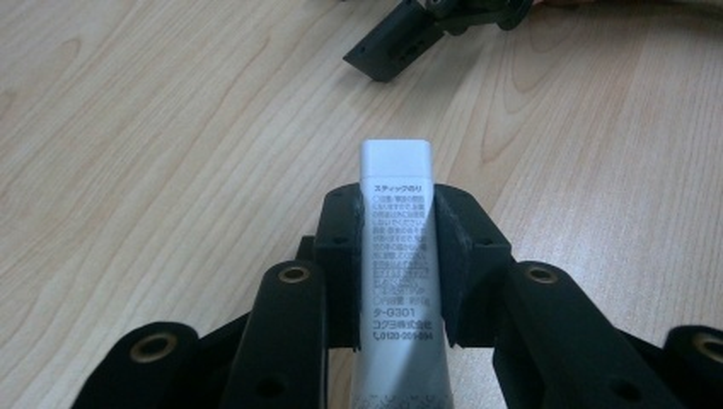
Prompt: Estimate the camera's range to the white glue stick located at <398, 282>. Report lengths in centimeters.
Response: 8.8 cm

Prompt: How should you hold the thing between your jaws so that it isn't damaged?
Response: Grip its sides firmly enough to stop it slipping, but without squeezing so hard that the plastic case cracks.

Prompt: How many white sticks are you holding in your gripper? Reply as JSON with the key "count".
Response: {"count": 1}

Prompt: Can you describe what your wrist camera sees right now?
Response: My black gripper jaws are closed around a slim white stick with printed Japanese text on its side. Below it is a light wood-grain surface. Part of another black mechanical-looking object is visible at the top of the view.

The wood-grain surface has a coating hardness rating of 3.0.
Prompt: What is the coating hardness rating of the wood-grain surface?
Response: It is 3.0.

